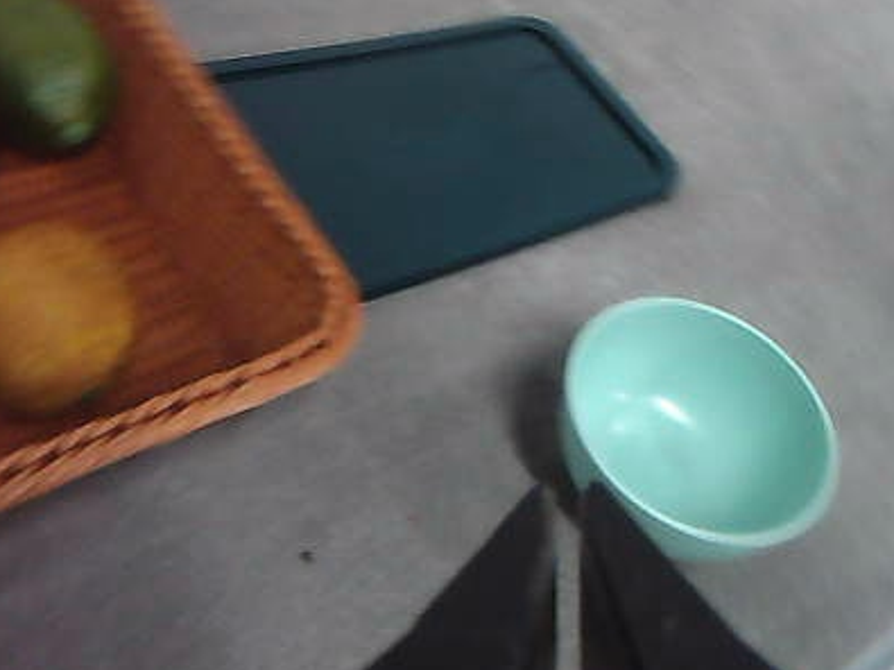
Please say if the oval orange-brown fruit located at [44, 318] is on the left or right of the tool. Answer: left
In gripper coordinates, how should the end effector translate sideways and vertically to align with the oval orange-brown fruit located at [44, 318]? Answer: left by 18.1 cm, down by 6.9 cm
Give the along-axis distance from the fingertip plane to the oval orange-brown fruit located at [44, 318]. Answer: ~22.0 cm
